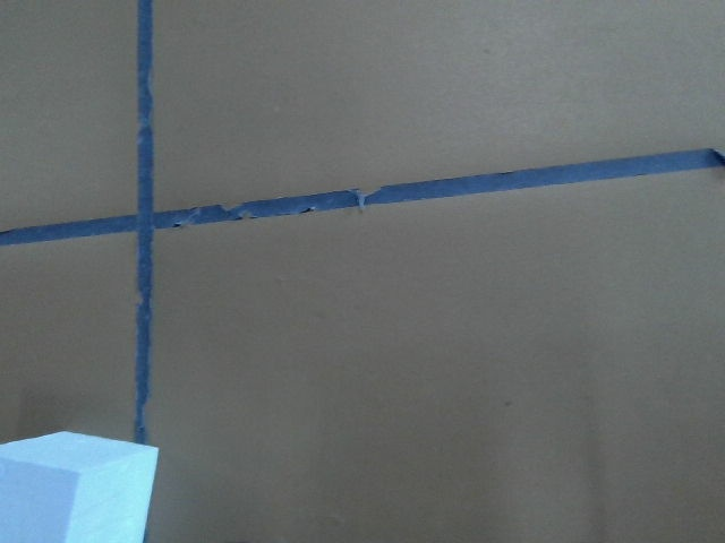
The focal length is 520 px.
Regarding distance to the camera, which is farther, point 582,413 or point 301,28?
point 301,28

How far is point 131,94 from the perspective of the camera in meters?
0.320

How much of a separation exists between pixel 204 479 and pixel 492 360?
164 mm

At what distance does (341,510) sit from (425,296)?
11.7cm

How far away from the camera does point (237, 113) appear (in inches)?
12.10

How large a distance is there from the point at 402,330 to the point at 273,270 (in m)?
0.079

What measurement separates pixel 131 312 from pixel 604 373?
255mm

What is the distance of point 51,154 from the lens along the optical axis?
0.323 metres

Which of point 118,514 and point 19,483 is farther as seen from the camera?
point 118,514

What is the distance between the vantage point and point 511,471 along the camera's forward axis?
25.7 centimetres

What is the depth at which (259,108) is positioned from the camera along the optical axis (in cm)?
30.5

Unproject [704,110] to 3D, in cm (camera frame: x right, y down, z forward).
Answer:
(17.4, -8.2, 26.7)

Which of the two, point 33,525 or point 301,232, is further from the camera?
point 301,232

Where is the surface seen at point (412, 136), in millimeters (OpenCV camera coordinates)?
(27, -74, 289)

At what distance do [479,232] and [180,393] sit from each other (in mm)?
184

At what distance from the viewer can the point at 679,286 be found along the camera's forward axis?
0.257 meters

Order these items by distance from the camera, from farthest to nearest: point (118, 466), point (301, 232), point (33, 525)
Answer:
point (301, 232)
point (118, 466)
point (33, 525)

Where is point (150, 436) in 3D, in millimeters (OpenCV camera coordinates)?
(-117, 91, 287)

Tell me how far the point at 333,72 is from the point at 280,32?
43 millimetres

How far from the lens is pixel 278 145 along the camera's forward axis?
0.300 meters

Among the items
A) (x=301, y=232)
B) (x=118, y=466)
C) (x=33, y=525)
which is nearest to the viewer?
(x=33, y=525)

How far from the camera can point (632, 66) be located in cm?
27.6

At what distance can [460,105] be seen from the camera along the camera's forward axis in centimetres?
28.7
